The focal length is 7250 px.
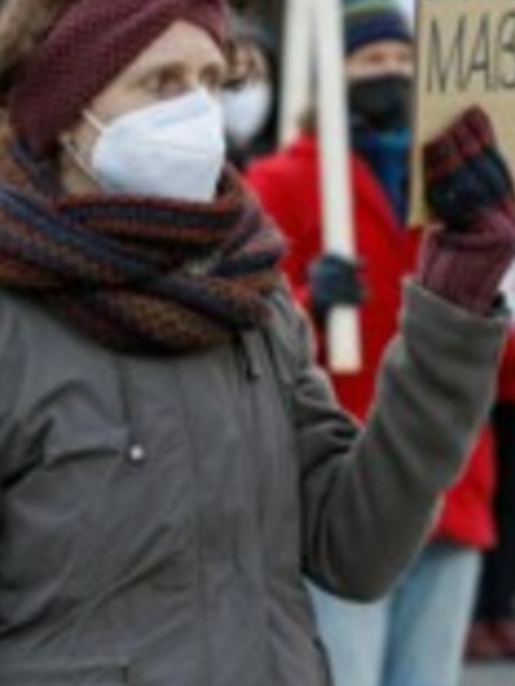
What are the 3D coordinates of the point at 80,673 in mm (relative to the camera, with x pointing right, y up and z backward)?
(-163, -304, -6677)

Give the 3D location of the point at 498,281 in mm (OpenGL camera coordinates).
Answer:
(231, 59, -6963)

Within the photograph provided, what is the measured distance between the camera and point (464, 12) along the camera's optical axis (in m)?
7.61

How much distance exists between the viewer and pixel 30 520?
6742 mm

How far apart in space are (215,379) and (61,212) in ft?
0.80

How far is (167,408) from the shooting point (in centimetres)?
679

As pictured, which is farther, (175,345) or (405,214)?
(405,214)

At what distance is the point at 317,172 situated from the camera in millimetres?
12701

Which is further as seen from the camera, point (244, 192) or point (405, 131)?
point (405, 131)

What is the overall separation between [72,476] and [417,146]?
64 cm

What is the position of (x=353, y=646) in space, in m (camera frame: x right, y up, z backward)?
(0.16, -0.51, -12.10)

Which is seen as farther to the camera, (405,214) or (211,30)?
(405,214)

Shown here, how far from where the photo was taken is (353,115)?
12.6 metres

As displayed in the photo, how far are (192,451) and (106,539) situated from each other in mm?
134

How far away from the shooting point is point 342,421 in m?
7.20

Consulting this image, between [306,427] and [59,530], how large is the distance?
1.59 feet

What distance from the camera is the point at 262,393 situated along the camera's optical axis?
6.99 m

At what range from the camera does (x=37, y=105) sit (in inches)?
271

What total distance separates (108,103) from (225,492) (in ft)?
1.26

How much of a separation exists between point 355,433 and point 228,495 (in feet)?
1.33

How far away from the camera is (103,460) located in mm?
6745
